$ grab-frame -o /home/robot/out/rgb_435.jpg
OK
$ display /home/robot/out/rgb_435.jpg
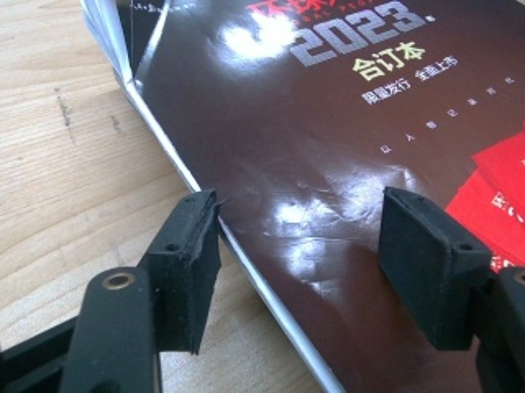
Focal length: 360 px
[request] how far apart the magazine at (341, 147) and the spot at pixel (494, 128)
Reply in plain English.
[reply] It comes to 61 millimeters.
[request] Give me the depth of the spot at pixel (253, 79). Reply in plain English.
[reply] Roughly 146 millimeters from the viewpoint.
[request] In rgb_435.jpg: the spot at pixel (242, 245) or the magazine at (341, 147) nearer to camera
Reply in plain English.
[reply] I'd say the spot at pixel (242, 245).
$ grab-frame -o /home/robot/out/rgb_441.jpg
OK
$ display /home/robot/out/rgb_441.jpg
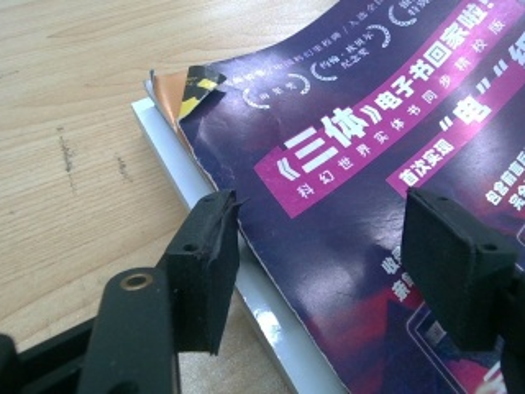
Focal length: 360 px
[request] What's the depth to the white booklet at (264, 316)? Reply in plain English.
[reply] Looks like 92 millimeters.
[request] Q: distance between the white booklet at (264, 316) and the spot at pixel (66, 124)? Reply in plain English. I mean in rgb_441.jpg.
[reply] About 142 millimeters.
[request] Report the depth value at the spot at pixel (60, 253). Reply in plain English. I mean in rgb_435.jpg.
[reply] Close to 140 millimeters.
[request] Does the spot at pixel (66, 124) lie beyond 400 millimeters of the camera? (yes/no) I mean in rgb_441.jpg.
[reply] no
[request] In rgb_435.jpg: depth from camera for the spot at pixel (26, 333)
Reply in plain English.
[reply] 124 millimeters, roughly.
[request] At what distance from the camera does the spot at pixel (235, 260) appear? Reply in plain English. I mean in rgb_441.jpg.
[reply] It's about 94 millimeters away.
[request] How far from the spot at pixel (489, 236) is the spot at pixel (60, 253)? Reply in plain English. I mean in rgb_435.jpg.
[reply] 150 millimeters or so.
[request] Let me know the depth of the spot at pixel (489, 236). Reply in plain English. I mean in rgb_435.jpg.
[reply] Depth: 99 millimeters.
